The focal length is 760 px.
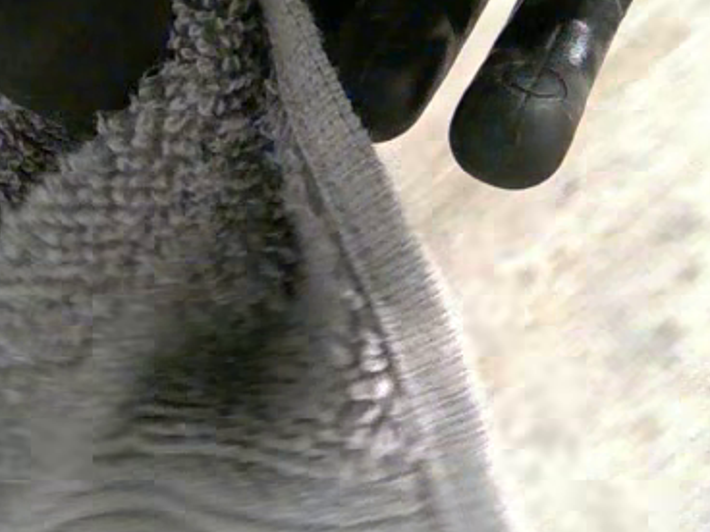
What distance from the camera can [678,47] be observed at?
0.61 metres

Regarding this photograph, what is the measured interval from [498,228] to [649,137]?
0.439 feet

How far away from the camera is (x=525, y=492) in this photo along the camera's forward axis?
0.59m

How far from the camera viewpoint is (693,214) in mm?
592

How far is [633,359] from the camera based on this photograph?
1.920 ft

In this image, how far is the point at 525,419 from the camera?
1.955 feet

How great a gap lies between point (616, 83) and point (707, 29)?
3.10 inches

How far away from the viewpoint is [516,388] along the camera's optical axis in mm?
601

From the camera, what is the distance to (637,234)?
59.9 cm

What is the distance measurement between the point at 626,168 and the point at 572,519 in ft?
0.87

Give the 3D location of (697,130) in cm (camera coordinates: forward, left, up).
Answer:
(60.2, -26.0, 10.5)

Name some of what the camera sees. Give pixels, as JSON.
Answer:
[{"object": "towel", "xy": [143, 374]}]

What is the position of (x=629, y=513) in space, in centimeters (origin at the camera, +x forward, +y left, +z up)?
(57.0, -19.0, -17.2)

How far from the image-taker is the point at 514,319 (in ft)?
2.00

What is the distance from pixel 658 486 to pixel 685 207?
7.97 inches
